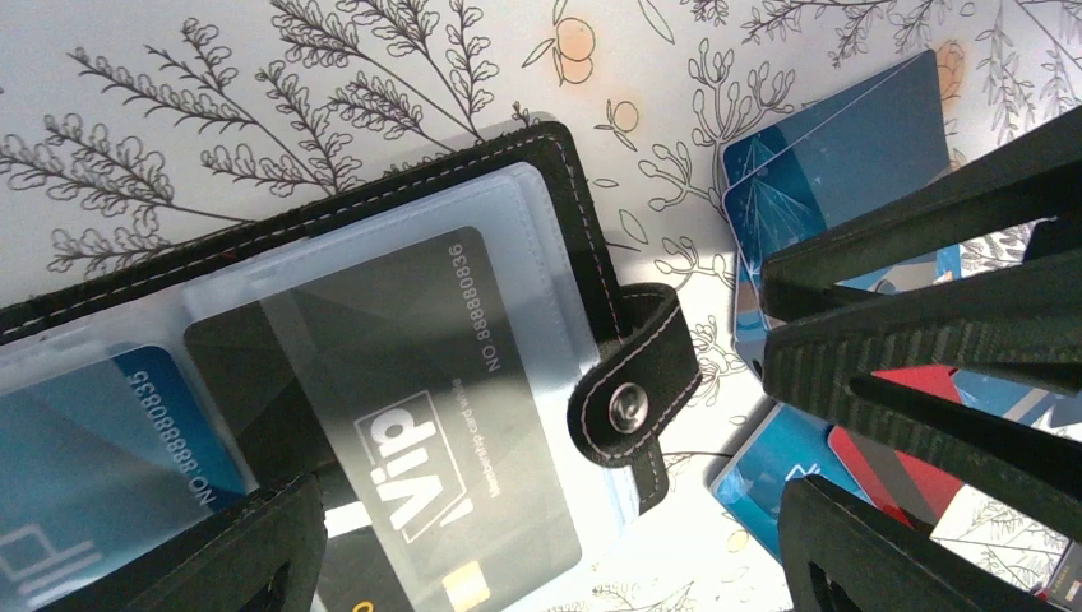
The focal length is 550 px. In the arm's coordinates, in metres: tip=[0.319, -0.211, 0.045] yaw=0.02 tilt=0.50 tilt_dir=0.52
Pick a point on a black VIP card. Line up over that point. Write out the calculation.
Black VIP card: at (392, 338)
Spot straight below the gripper: (500, 442)
Offset right in the image ≈ -0.021 m
Offset up in the image ≈ 0.026 m
Image right, in the arm's axes = (cos(yaw), sin(yaw)) = (cos(0.02), sin(0.02)) = (1.000, 0.020)
Image up, in the arm's axes = (-sin(yaw), cos(yaw)) = (-0.020, 1.000)
Move = offset right × image right + offset up × image up = -0.021 × (1.000, 0.020) + 0.026 × (-0.020, 1.000) = (-0.022, 0.026) m
New position = tip + move = (0.319, -0.211) + (-0.022, 0.026) = (0.297, -0.185) m
Length of the move = √((-0.022)² + 0.026²) = 0.034 m
Lined up already (within 0.02 m)? 0.034 ≥ 0.02, so no
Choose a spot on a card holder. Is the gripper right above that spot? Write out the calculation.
Card holder: at (237, 287)
Spot straight below the gripper: (500, 442)
Offset right in the image ≈ -0.046 m
Offset up in the image ≈ 0.038 m
Image right, in the arm's axes = (cos(yaw), sin(yaw)) = (cos(0.02), sin(0.02)) = (1.000, 0.020)
Image up, in the arm's axes = (-sin(yaw), cos(yaw)) = (-0.020, 1.000)
Move = offset right × image right + offset up × image up = -0.046 × (1.000, 0.020) + 0.038 × (-0.020, 1.000) = (-0.047, 0.037) m
New position = tip + move = (0.319, -0.211) + (-0.047, 0.037) = (0.272, -0.174) m
Length of the move = √((-0.047)² + 0.037²) = 0.060 m
Lined up (within 0.02 m)? 0.060 ≥ 0.02, so no
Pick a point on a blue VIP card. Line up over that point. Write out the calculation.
Blue VIP card: at (118, 471)
Spot straight below the gripper: (500, 442)
Offset right in the image ≈ -0.069 m
Offset up in the image ≈ 0.007 m, ignoring height (the point only appears below the landing spot because of the viewpoint)
Image right, in the arm's axes = (cos(yaw), sin(yaw)) = (cos(0.02), sin(0.02)) = (1.000, 0.020)
Image up, in the arm's axes = (-sin(yaw), cos(yaw)) = (-0.020, 1.000)
Move = offset right × image right + offset up × image up = -0.069 × (1.000, 0.020) + 0.007 × (-0.020, 1.000) = (-0.069, 0.006) m
New position = tip + move = (0.319, -0.211) + (-0.069, 0.006) = (0.250, -0.205) m
Length of the move = √((-0.069)² + 0.006²) = 0.069 m
Lined up already (within 0.02 m)? 0.069 ≥ 0.02, so no
